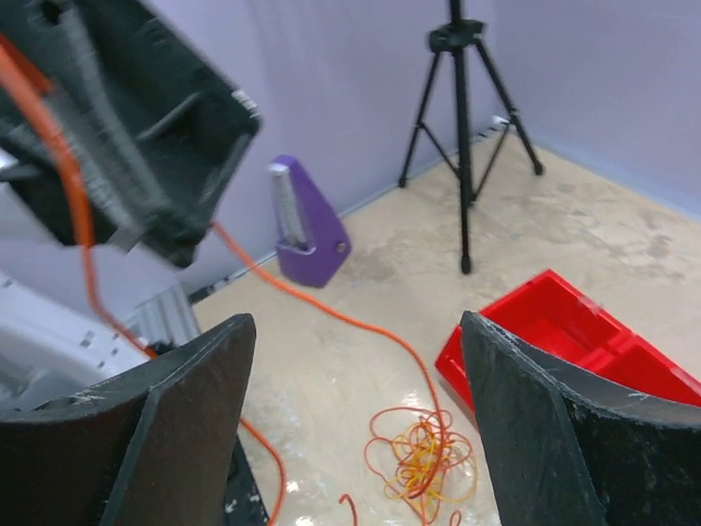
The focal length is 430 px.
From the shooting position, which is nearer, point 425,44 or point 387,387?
point 387,387

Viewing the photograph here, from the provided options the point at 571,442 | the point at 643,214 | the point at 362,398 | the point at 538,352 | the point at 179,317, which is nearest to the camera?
the point at 571,442

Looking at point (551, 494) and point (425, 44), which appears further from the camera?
point (425, 44)

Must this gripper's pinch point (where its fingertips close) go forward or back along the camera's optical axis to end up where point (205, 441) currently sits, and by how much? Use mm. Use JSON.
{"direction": "back", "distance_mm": 48}

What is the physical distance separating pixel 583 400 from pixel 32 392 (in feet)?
2.840

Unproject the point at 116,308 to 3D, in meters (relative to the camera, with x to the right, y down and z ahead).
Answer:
(-0.430, 0.069, 0.759)

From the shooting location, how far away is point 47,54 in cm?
11.4

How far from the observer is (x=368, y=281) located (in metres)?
0.694

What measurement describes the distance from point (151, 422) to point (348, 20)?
0.739 meters

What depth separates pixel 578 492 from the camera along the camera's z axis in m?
0.068

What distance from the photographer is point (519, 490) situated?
94mm

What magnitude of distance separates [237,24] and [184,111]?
56.8 centimetres

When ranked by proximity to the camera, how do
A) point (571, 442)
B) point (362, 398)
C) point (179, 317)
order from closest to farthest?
point (571, 442)
point (362, 398)
point (179, 317)

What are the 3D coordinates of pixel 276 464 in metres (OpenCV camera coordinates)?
(-0.101, 0.239, 0.527)

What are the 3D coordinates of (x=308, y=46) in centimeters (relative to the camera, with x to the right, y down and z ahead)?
(-8.0, -35.1, 67.3)

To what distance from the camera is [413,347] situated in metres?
0.590

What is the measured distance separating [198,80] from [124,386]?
11.4 centimetres

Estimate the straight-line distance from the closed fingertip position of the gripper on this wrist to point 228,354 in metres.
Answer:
0.046

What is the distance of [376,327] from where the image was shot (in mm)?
626

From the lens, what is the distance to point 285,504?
49.2 cm

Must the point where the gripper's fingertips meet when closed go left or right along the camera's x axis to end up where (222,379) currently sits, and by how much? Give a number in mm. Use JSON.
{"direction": "left", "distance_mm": 35}

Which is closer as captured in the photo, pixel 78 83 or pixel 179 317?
pixel 78 83

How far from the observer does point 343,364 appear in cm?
60.1

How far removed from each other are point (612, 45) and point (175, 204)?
0.762 meters

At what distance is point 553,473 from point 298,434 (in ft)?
1.680

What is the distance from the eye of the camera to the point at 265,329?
0.678m

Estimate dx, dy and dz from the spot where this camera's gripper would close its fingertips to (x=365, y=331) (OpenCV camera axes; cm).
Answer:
(1.0, 7.2, 47.9)
